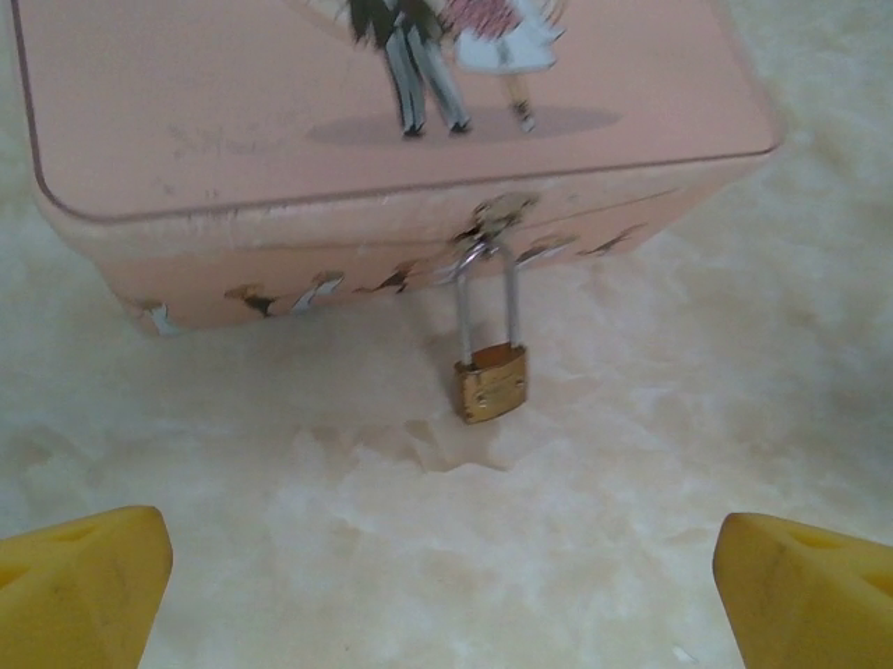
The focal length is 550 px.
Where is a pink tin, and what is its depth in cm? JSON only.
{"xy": [249, 160], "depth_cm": 13.9}
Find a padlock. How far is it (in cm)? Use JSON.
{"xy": [491, 375], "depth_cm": 21.1}
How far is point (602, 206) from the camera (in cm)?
19.7
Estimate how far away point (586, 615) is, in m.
0.217
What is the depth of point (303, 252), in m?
0.165
